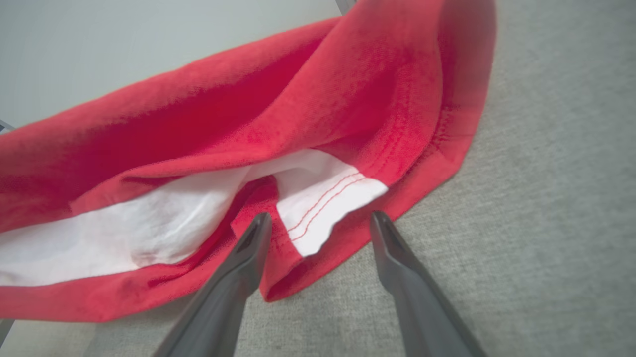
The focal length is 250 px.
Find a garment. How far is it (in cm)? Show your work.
Position in the image: (310, 128)
Edges: (208, 57), (294, 292)
Size in pixels = √((294 - 208)² + (292 - 57)²) = 250 px
Physical size ≈ 10.6 cm
Distance = focal length · physical size / size in pixels = 250 · 10.6 / 250 = 10.6 cm
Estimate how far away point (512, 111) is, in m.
0.097
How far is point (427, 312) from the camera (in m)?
0.063
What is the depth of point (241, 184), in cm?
11.7
